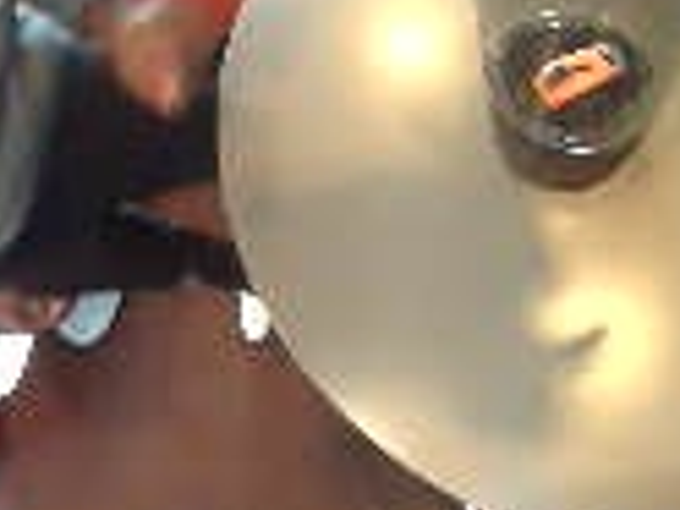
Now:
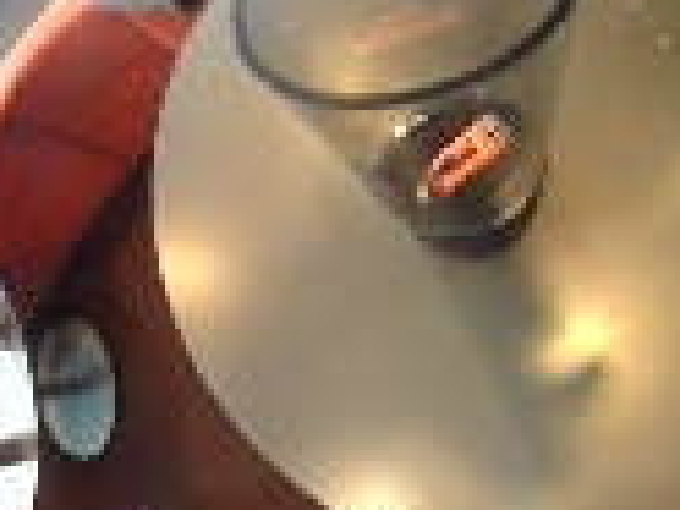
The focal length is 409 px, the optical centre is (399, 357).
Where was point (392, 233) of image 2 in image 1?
[474, 143]
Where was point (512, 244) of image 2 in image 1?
[591, 186]
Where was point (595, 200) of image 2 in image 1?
[676, 169]
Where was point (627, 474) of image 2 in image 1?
[648, 443]
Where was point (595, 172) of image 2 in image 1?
out of view
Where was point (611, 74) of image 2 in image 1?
out of view
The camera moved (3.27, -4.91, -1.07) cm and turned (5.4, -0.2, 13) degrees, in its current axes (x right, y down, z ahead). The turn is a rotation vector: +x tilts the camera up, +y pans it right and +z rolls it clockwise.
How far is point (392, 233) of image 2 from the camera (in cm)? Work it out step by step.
Match in image 1: (474, 143)
Lens distortion: too large to triangulate
Depth ~ 36.1 cm
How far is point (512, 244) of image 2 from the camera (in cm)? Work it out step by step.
Match in image 1: (591, 186)
Lens distortion: too large to triangulate
Depth ~ 33.7 cm
